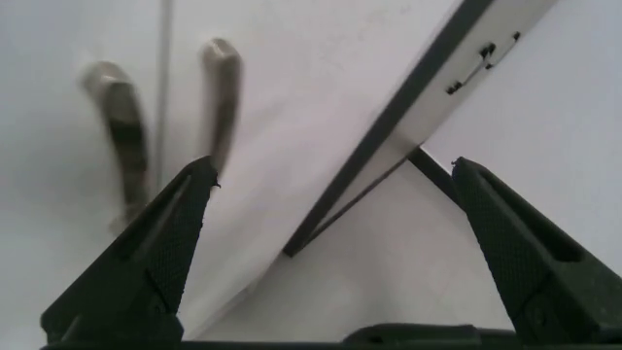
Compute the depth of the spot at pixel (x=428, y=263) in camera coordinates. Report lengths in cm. 97.3
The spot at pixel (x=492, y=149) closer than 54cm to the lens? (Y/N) N
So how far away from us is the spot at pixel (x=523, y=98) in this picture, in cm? 92.4
